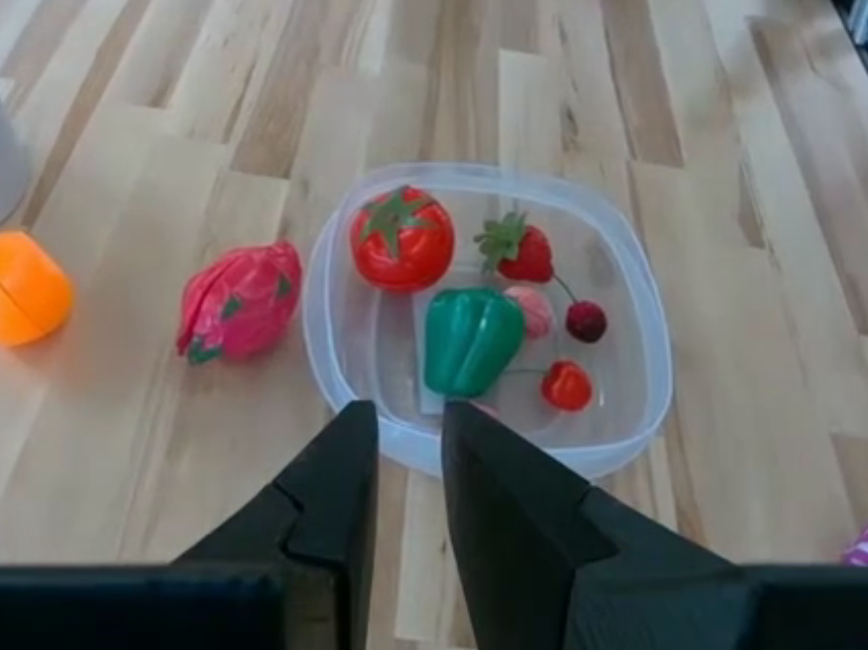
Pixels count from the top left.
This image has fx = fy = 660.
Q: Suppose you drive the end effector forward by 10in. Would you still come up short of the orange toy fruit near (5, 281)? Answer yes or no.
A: No
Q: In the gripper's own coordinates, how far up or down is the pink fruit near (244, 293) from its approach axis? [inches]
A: Down 1.5in
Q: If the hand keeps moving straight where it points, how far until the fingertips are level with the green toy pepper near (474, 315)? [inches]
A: 7.7in
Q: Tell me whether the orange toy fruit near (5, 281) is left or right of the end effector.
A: Left
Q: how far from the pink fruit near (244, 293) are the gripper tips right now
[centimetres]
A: 21.6cm
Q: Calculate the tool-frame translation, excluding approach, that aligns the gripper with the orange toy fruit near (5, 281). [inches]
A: Left 6.8in, down 1.1in
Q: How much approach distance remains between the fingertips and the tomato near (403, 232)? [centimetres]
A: 23.0cm
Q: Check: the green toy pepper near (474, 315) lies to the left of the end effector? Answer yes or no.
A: No
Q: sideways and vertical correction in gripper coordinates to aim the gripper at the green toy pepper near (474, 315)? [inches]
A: Right 1.7in, down 1.9in
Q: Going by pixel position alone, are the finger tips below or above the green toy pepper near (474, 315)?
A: Below
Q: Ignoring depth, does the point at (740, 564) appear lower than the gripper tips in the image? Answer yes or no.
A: Yes
